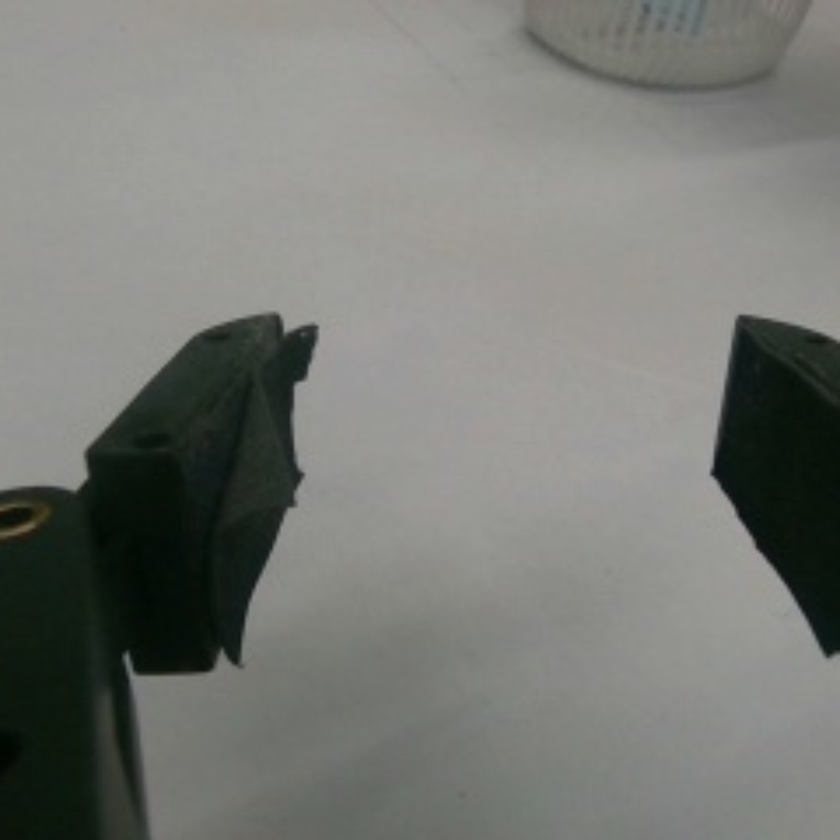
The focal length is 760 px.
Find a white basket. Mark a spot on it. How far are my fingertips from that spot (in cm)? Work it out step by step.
Where the fingertips would meet: pixel (503, 387), depth ≈ 10.8 cm
White basket: pixel (656, 43), depth ≈ 30.1 cm
Forward = object depth - fingertip depth = 30.1 - 10.8 = 19.3 cm
Right of the fingertips ≈ 7.0 cm
Down from the fingertips ≈ -14.6 cm
Total distance = √(forward² + right² + down²) = √(19.3² + 7.0² + (-14.6)²) = 25.2 cm
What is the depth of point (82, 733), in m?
0.052
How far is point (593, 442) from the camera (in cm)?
18.5
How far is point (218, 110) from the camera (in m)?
0.266
